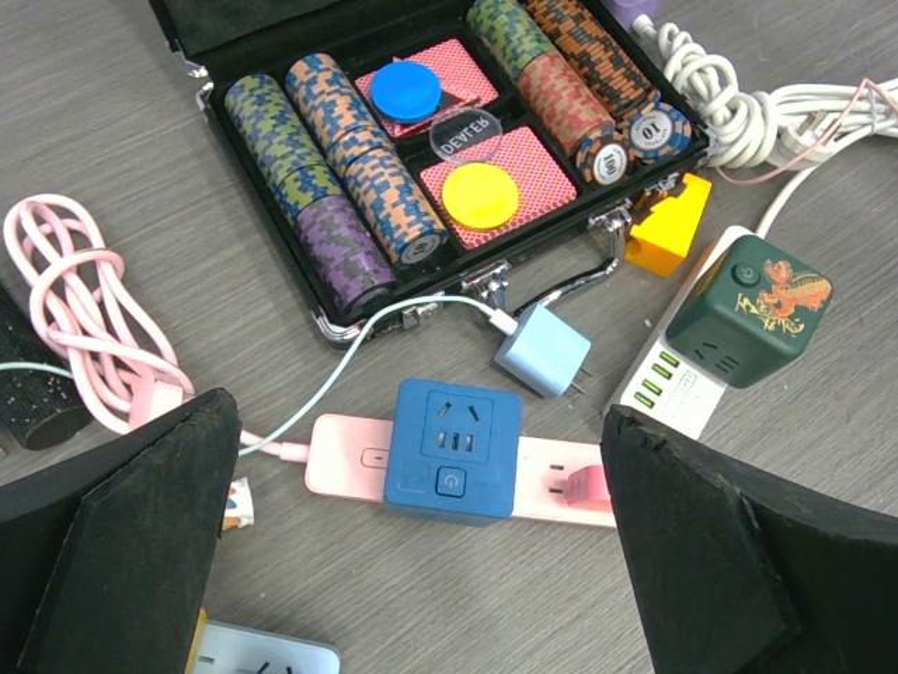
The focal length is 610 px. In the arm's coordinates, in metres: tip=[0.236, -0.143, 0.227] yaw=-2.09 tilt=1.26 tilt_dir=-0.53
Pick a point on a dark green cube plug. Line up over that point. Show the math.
Dark green cube plug: at (754, 308)
Spot straight below the gripper: (410, 490)
Error right in the image ≈ 0.174 m
Error up in the image ≈ 0.091 m
Image right, in the arm's axes = (cos(yaw), sin(yaw)) = (cos(-2.09), sin(-2.09)) = (-0.496, -0.868)
Image up, in the arm's axes = (-sin(yaw), cos(yaw)) = (0.868, -0.496)
Move = error right × image right + error up × image up = 0.174 × (-0.496, -0.868) + 0.091 × (0.868, -0.496) = (-0.007, -0.196) m
New position = tip + move = (0.236, -0.143) + (-0.007, -0.196) = (0.229, -0.339) m
Length of the move = √((-0.007)² + (-0.196)²) = 0.196 m
Lined up already (within 0.02 m)? 0.196 ≥ 0.02, so no
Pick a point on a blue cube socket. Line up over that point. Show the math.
Blue cube socket: at (456, 427)
Spot straight below the gripper: (410, 490)
Error right in the image ≈ 0.022 m
Error up in the image ≈ 0.029 m
Image right, in the arm's axes = (cos(yaw), sin(yaw)) = (cos(-2.09), sin(-2.09)) = (-0.496, -0.868)
Image up, in the arm's axes = (-sin(yaw), cos(yaw)) = (0.868, -0.496)
Move = error right × image right + error up × image up = 0.022 × (-0.496, -0.868) + 0.029 × (0.868, -0.496) = (0.014, -0.033) m
New position = tip + move = (0.236, -0.143) + (0.014, -0.033) = (0.250, -0.176) m
Length of the move = √(0.014² + (-0.033)²) = 0.036 m
Lined up already (within 0.02 m)? 0.036 ≥ 0.02, so no
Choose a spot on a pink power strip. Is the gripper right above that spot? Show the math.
Pink power strip: at (563, 494)
Spot straight below the gripper: (410, 490)
Error right in the image ≈ 0.085 m
Error up in the image ≈ 0.007 m
Image right, in the arm's axes = (cos(yaw), sin(yaw)) = (cos(-2.09), sin(-2.09)) = (-0.496, -0.868)
Image up, in the arm's axes = (-sin(yaw), cos(yaw)) = (0.868, -0.496)
Move = error right × image right + error up × image up = 0.085 × (-0.496, -0.868) + 0.007 × (0.868, -0.496) = (-0.036, -0.077) m
New position = tip + move = (0.236, -0.143) + (-0.036, -0.077) = (0.200, -0.220) m
Length of the move = √((-0.036)² + (-0.077)²) = 0.085 m
Lined up (within 0.02 m)? 0.085 ≥ 0.02, so no
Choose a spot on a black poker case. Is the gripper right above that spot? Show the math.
Black poker case: at (237, 38)
Spot straight below the gripper: (410, 490)
Error right in the image ≈ -0.122 m
Error up in the image ≈ 0.304 m
Image right, in the arm's axes = (cos(yaw), sin(yaw)) = (cos(-2.09), sin(-2.09)) = (-0.496, -0.868)
Image up, in the arm's axes = (-sin(yaw), cos(yaw)) = (0.868, -0.496)
Move = error right × image right + error up × image up = -0.122 × (-0.496, -0.868) + 0.304 × (0.868, -0.496) = (0.324, -0.045) m
New position = tip + move = (0.236, -0.143) + (0.324, -0.045) = (0.560, -0.188) m
Length of the move = √(0.324² + (-0.045)²) = 0.327 m
Lined up (within 0.02 m)? 0.327 ≥ 0.02, so no
